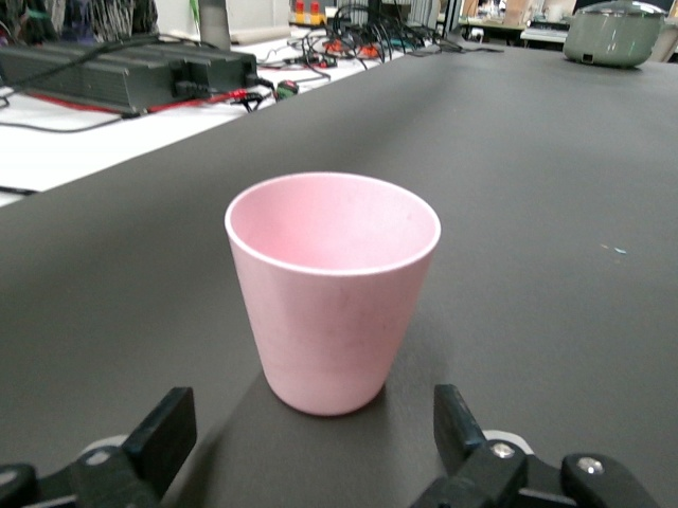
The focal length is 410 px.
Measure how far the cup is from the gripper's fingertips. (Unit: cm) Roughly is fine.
7 cm.

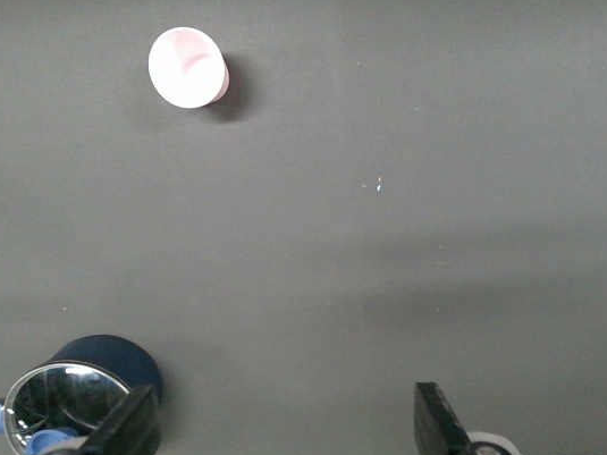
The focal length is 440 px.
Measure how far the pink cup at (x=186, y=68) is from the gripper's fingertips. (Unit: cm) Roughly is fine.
41 cm.

